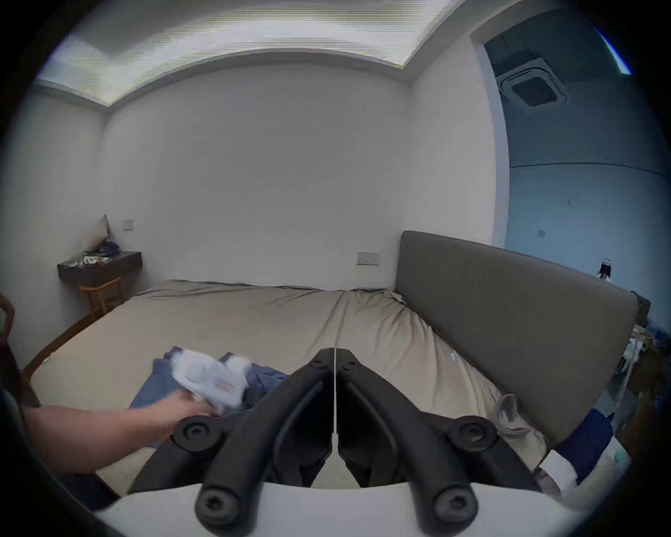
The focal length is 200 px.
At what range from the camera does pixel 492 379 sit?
529mm

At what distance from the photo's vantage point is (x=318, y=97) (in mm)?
1129

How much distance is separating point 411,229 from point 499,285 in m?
0.934

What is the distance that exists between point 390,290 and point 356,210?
648 millimetres

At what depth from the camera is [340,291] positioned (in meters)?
1.506

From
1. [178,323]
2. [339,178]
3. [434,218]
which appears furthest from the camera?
[339,178]

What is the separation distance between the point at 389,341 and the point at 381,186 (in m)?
1.082

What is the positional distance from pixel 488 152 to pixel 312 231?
46.84 inches

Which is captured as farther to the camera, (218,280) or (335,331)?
(218,280)

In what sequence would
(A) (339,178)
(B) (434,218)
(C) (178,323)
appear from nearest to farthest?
(C) (178,323) → (B) (434,218) → (A) (339,178)

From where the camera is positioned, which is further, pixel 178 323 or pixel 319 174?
pixel 319 174

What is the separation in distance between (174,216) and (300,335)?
1.362 meters

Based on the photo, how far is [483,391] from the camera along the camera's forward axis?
1.659 feet

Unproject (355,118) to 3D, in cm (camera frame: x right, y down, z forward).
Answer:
(15.4, -112.7, 121.2)

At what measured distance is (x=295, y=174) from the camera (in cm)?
127.8

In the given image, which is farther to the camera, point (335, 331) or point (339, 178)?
point (339, 178)

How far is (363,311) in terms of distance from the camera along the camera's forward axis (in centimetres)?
118.1

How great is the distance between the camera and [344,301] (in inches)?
51.93

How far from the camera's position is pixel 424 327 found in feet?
3.340

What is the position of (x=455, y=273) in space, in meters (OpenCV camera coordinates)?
(0.574, 0.021, 0.841)

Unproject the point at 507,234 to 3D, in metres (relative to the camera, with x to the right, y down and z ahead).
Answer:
(0.820, -0.167, 0.703)

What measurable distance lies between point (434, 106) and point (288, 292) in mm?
1686

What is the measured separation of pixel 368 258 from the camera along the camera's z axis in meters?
1.512
